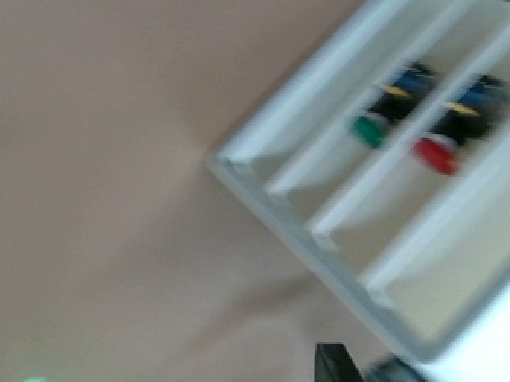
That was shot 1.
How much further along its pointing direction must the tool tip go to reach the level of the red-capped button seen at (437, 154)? 28.1 cm
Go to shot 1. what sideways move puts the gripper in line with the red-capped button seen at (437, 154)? right by 20.2 cm
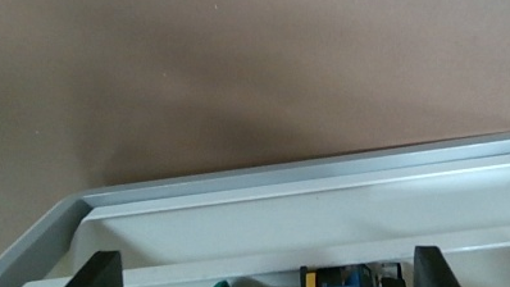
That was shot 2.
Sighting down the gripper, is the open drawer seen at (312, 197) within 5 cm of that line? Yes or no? yes
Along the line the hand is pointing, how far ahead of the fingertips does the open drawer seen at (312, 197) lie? 10.6 cm
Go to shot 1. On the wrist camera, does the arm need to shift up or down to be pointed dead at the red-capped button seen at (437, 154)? up
